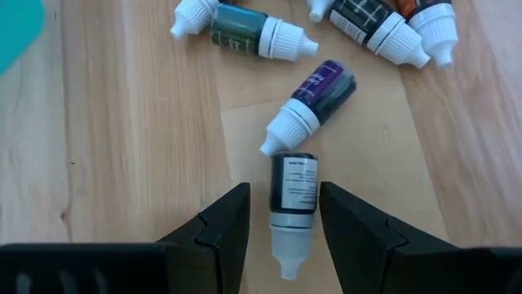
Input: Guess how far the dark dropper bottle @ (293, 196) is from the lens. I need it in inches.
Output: 4 inches.
